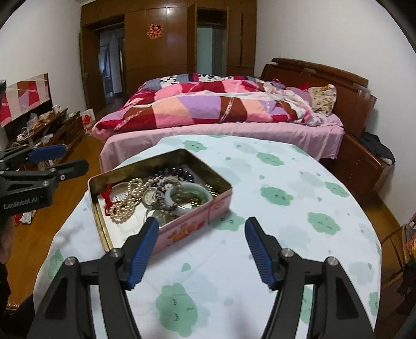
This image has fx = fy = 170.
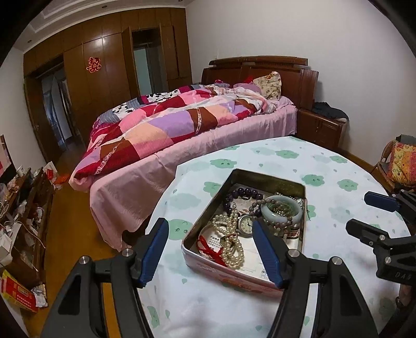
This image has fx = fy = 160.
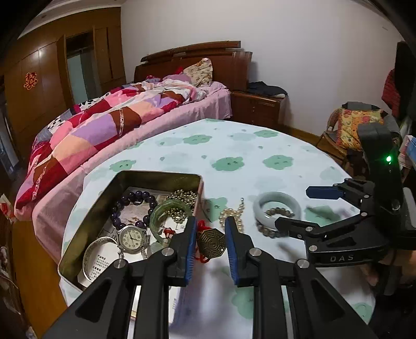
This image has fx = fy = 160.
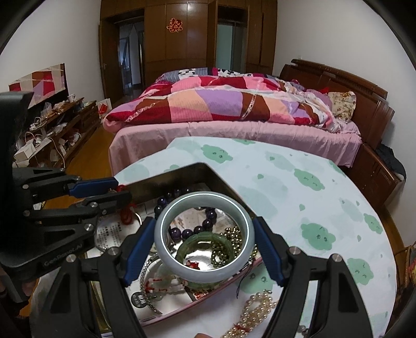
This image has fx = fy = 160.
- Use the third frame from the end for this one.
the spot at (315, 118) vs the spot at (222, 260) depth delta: 1.08 meters
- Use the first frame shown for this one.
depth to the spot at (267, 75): 2.35 meters
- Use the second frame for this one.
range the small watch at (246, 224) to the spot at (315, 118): 1.60 meters
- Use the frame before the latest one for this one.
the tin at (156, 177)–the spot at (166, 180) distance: 0.02 meters
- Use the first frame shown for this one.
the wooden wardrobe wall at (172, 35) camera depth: 2.35 meters
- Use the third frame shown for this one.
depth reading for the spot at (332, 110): 1.28 meters
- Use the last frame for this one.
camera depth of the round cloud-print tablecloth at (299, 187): 0.25 meters
